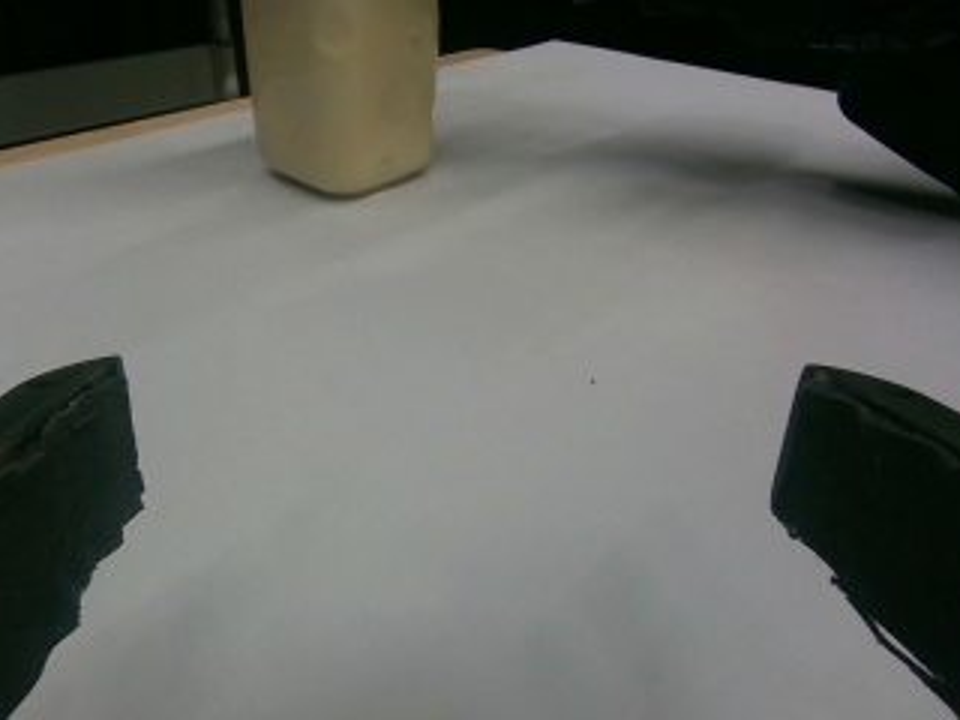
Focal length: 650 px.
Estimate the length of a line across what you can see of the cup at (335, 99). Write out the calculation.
Actual size ≈ 9.9 cm
Edge pixels: (253, 99), (433, 99)
Apparent size = 433 - 253 = 180 px
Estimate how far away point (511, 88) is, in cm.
54.8
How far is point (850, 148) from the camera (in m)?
0.437
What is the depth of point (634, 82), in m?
0.567
